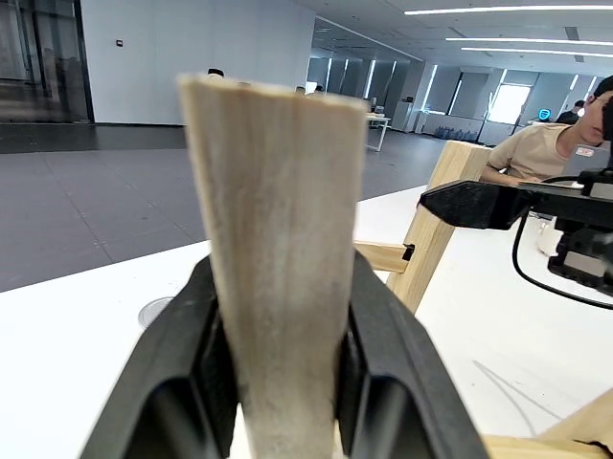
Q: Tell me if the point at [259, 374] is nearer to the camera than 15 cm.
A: Yes
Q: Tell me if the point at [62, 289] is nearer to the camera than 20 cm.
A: No
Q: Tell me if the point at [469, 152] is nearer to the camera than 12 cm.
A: No
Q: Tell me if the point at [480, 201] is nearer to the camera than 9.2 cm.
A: No
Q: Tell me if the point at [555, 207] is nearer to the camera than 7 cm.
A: No
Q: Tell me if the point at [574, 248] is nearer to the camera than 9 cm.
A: No
